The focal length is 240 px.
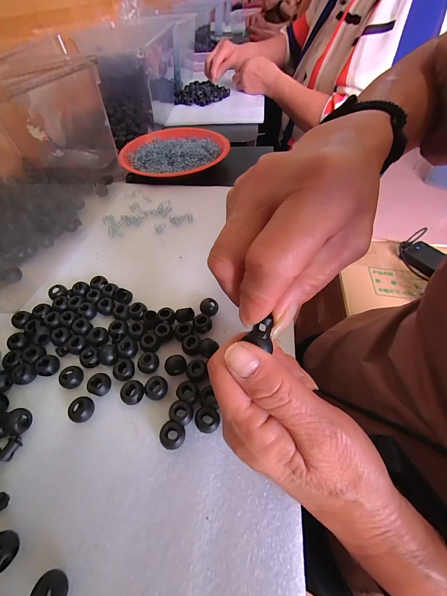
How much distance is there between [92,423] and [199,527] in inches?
4.32

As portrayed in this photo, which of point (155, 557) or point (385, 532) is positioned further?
point (155, 557)

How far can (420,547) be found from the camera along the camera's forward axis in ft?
0.415

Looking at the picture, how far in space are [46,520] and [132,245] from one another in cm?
28.3

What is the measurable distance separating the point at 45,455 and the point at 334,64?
1232 mm

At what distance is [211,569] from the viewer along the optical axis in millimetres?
149

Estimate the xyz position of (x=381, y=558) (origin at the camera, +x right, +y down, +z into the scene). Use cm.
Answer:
(7.7, 12.9, 12.9)

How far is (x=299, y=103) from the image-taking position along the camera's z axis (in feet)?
2.846

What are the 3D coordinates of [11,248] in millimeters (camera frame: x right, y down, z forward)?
(-283, -67, 303)

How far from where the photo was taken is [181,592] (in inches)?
5.66

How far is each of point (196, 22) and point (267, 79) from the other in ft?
4.778

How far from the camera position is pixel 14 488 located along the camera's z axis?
167mm

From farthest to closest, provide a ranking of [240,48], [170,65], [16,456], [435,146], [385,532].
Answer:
[170,65] > [240,48] > [435,146] > [16,456] > [385,532]

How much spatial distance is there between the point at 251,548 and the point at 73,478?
131 millimetres

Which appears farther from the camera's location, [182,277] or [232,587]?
[182,277]

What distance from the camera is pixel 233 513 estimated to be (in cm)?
16.3

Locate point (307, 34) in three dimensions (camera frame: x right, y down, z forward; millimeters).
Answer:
(371, -1197, 1125)

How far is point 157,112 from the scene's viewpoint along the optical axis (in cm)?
79.8

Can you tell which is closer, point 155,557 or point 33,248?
point 155,557

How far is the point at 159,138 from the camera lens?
56.4 centimetres

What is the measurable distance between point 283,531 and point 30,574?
0.527ft

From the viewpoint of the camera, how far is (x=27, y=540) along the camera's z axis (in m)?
0.154

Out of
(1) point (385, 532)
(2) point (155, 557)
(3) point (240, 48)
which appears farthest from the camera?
(3) point (240, 48)
